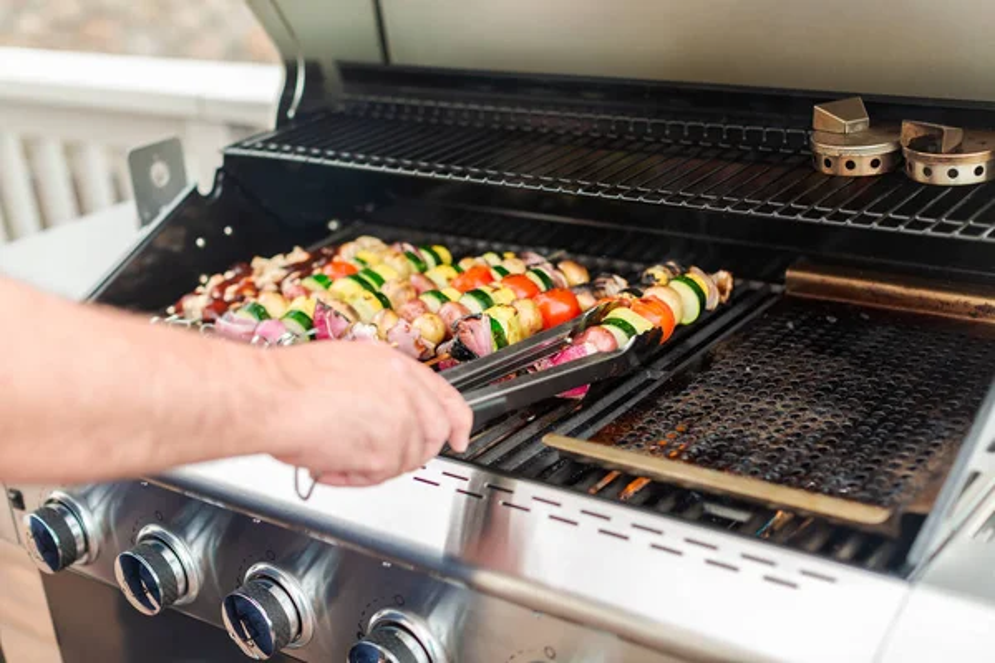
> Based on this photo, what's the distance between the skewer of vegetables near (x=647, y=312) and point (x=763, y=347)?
0.3 feet
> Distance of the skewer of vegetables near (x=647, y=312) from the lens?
4.4 feet
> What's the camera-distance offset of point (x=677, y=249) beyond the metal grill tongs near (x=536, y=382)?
1.2 feet
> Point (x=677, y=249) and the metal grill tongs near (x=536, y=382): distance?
1.3 feet
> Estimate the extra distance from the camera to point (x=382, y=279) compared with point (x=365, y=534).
1.0 feet
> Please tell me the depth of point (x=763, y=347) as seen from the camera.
4.3 feet
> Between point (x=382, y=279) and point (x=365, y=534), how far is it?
1.2 feet
